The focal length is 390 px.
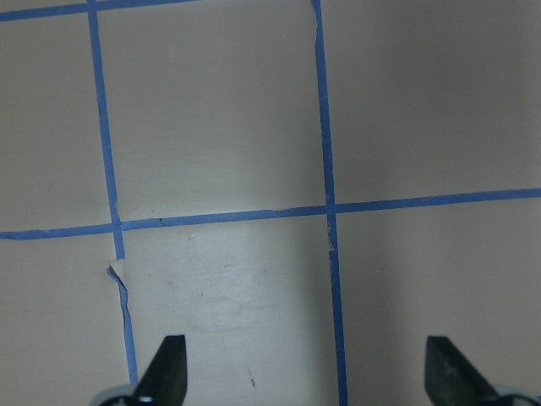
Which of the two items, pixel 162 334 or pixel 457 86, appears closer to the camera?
pixel 457 86

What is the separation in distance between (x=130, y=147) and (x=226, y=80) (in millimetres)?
129

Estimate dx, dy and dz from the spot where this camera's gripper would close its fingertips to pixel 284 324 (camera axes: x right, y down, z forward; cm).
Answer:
(0.1, 7.9, 28.7)

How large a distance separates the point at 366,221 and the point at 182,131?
8.89 inches

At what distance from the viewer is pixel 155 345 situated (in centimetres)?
45.2

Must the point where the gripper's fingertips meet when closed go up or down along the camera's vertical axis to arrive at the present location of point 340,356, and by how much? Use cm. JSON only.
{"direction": "down", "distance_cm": 11.7}

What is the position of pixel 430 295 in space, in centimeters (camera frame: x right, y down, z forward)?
(17.7, 10.2, 44.1)

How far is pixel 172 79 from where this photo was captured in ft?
1.396

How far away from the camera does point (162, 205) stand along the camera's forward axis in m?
0.438

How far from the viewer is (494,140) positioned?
16.69 inches

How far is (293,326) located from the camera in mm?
447

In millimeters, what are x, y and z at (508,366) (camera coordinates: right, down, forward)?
(269, 185, 446)

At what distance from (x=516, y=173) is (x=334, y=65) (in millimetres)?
231

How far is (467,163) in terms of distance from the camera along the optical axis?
427mm

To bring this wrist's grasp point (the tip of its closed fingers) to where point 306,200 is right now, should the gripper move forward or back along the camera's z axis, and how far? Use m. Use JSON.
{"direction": "forward", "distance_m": 0.274}

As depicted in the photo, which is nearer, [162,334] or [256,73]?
[256,73]

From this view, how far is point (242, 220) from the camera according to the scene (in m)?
0.438

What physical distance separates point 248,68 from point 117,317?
0.317 m

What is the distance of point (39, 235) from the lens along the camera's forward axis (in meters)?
0.444

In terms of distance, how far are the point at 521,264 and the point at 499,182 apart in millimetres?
96

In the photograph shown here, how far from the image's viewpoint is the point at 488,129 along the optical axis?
1.389ft

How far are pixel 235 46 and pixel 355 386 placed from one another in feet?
1.329

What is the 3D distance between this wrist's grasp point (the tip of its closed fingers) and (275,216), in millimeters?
280

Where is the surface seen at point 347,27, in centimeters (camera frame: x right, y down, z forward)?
(7.9, -18.8, 41.7)

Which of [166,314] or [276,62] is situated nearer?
[276,62]
